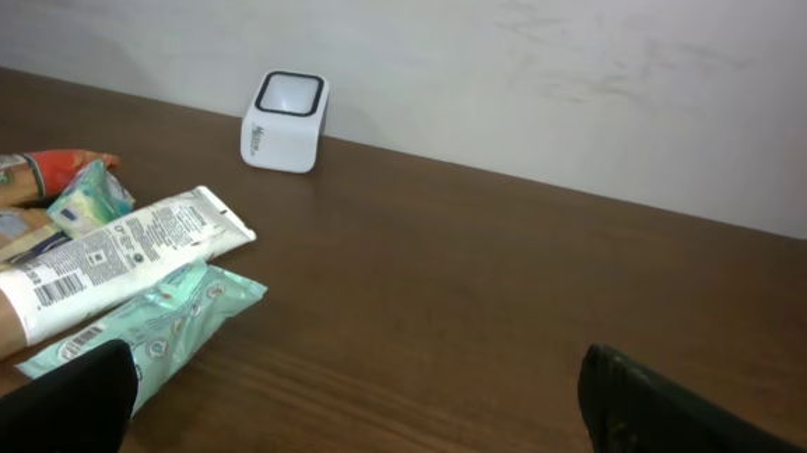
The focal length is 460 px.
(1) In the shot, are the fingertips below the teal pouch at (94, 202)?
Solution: Yes.
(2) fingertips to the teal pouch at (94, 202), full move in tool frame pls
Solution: In the end effector's own frame, reaching the teal pouch at (94, 202) takes a move of 21.4 cm left, 8.3 cm down and 26.0 cm forward.
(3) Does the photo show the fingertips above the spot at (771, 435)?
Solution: Yes.
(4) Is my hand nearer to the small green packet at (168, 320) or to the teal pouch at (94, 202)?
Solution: The small green packet is the closer one.
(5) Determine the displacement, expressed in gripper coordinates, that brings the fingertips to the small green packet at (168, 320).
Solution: You'd move 11.8 cm left, 11.5 cm down and 15.3 cm forward.
